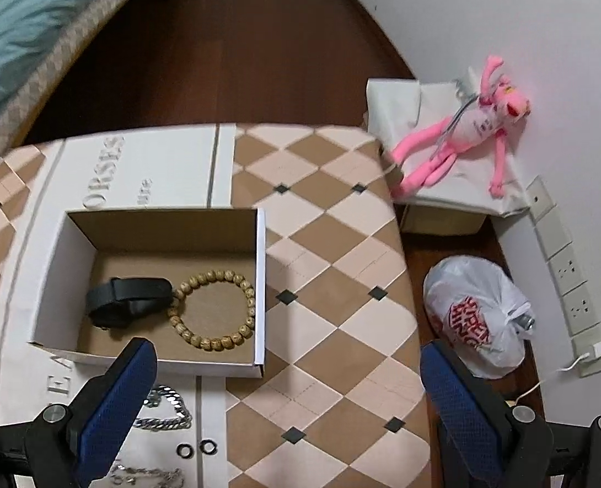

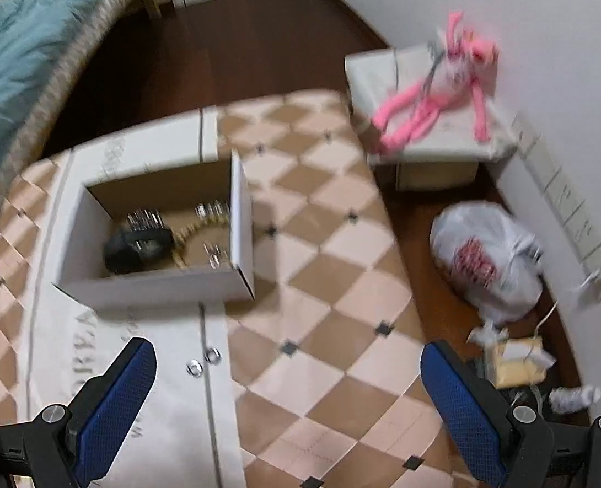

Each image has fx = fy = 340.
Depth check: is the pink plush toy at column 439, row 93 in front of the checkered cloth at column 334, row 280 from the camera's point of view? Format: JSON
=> {"value": false}
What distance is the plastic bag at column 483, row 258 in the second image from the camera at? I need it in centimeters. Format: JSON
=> {"value_cm": 58.8}
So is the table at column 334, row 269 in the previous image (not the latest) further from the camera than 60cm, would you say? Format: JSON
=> {"value": false}
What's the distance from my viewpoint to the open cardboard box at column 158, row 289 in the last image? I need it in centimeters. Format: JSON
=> {"value_cm": 26.6}
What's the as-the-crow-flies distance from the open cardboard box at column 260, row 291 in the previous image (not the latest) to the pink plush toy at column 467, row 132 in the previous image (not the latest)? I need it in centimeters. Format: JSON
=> {"value_cm": 70.6}
